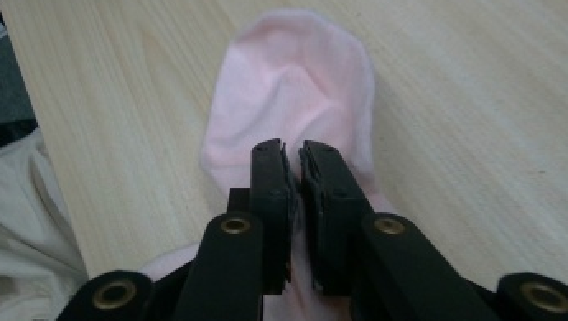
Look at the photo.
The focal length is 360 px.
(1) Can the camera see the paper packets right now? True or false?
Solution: false
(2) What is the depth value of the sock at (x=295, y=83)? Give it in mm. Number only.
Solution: 135
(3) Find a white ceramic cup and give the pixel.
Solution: can't see any white ceramic cup
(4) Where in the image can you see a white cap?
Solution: no white cap in this image
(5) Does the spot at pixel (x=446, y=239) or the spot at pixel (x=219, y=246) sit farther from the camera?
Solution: spot at pixel (x=446, y=239)
